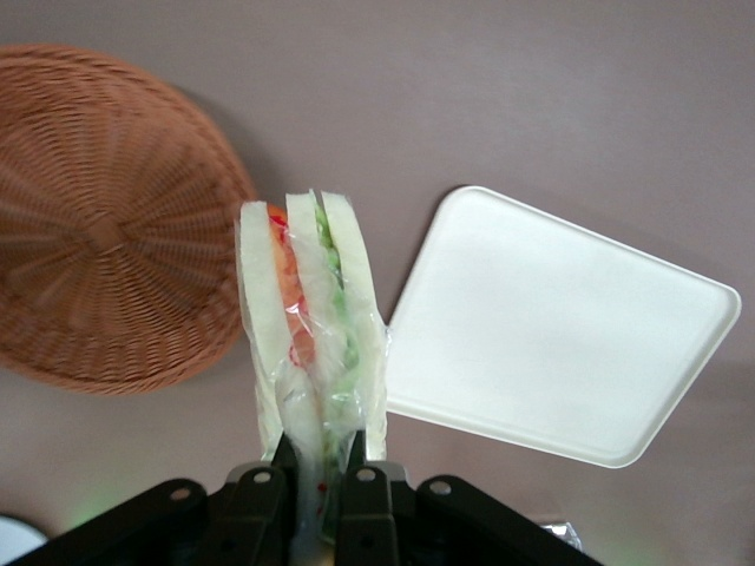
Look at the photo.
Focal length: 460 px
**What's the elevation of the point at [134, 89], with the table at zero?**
0.050 meters

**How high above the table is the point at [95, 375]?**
0.046 meters

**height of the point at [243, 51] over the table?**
0.000 meters

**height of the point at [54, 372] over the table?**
0.050 meters

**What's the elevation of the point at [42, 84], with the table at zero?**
0.031 meters

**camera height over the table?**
0.442 meters

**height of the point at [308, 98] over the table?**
0.000 meters

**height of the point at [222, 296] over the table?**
0.022 meters

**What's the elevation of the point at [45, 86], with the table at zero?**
0.029 meters

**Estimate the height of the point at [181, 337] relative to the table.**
0.024 meters

